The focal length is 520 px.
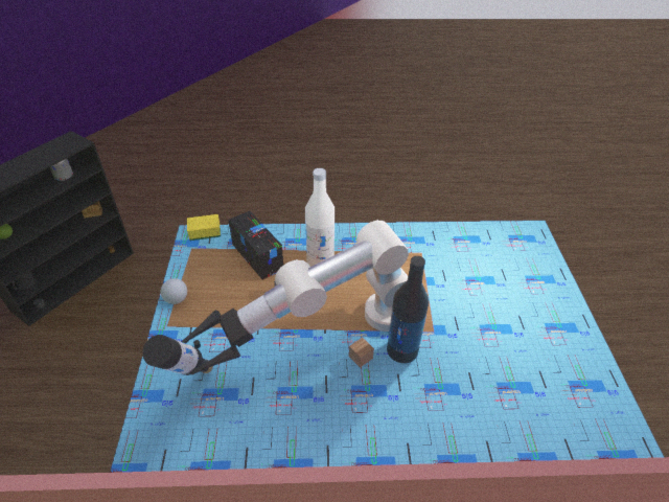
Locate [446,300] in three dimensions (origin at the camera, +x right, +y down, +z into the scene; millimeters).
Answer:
(294, 130, 1349)

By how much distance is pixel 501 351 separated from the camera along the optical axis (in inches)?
48.58

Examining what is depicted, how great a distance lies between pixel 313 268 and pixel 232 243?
18.98 inches

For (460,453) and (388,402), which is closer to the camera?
(460,453)

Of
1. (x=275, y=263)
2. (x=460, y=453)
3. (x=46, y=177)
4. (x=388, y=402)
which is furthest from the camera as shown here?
(x=46, y=177)

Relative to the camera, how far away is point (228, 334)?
41.36 inches

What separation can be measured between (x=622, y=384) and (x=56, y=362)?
7.187ft

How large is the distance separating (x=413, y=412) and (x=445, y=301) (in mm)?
338

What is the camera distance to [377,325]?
1.261m

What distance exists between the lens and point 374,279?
1.205m

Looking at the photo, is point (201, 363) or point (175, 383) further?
point (175, 383)

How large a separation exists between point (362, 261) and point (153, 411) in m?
0.554

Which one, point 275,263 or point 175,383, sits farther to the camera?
point 275,263

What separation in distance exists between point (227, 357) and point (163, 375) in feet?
0.736

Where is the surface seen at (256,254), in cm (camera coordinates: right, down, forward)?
(-20.3, 1.0, 134.3)

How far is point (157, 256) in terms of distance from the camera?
2764 millimetres

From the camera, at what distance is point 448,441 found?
1.070 m

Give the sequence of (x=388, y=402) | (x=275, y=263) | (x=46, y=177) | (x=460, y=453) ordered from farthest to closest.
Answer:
1. (x=46, y=177)
2. (x=275, y=263)
3. (x=388, y=402)
4. (x=460, y=453)

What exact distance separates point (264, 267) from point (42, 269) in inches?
65.39

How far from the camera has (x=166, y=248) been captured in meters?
2.811

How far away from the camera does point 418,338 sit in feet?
3.788

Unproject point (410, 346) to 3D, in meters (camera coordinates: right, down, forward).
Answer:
(0.171, 0.216, 1.163)

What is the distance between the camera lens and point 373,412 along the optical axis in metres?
1.116
